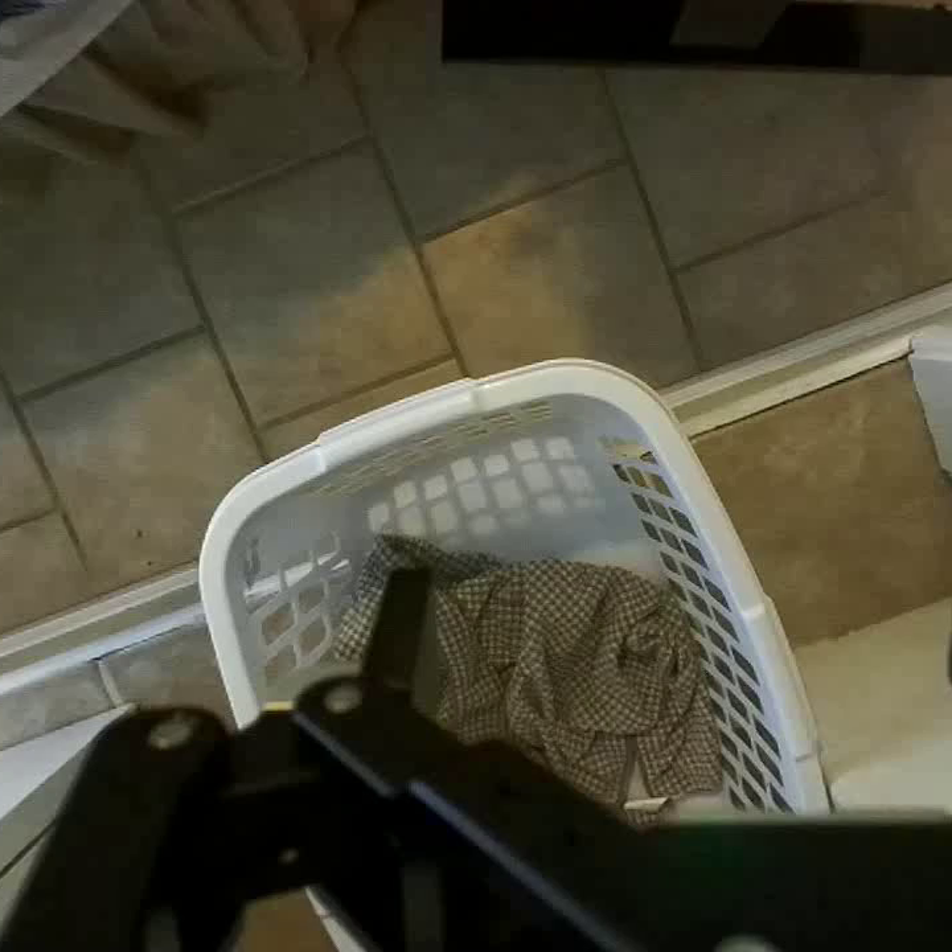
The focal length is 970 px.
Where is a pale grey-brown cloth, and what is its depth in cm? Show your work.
Pixel: (571, 678)
Opposite edges: (357, 579), (711, 726)
Apparent size = sqrt((711 - 357)**2 + (726 - 579)**2) = 383 px
Actual size ~ 37.8 cm
Distance = focal length * actual size / apparent size = 970 * 37.8 / 383 = 95.7 cm
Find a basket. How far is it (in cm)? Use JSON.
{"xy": [530, 464], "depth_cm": 90.5}
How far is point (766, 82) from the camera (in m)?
1.011
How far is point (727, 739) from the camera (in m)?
0.937
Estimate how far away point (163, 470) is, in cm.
109.8
